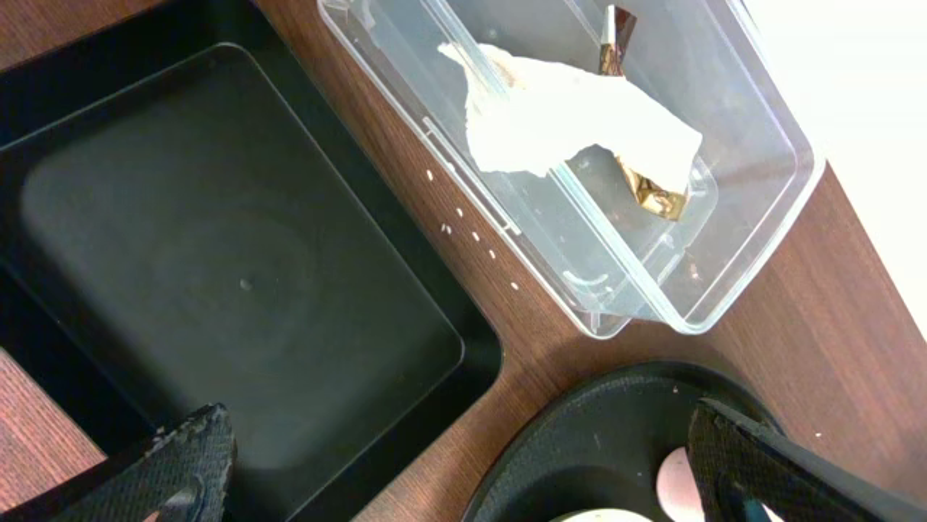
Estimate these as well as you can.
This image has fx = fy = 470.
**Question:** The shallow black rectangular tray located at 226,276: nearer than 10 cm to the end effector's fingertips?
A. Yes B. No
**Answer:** B

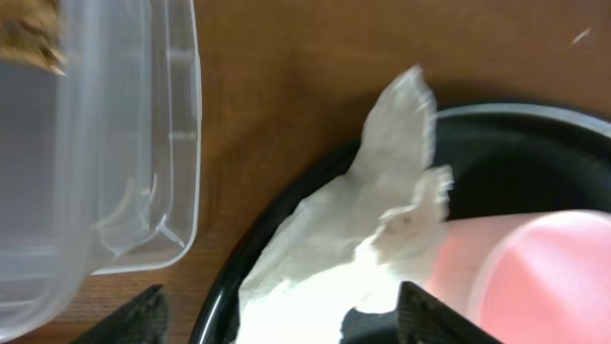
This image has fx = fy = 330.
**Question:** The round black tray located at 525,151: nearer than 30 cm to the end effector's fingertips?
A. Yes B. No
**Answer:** A

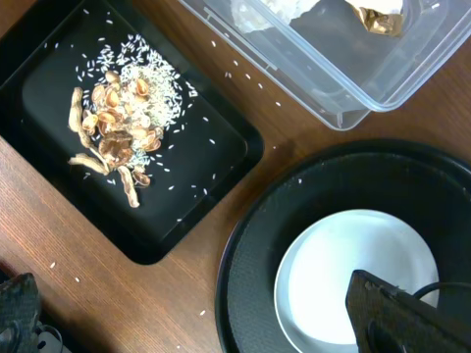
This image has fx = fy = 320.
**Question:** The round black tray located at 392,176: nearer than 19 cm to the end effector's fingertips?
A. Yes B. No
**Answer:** B

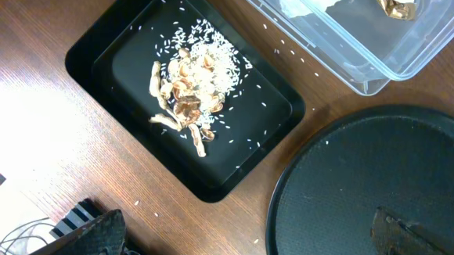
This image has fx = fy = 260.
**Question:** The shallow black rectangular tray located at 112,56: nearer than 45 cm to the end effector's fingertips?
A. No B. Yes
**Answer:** B

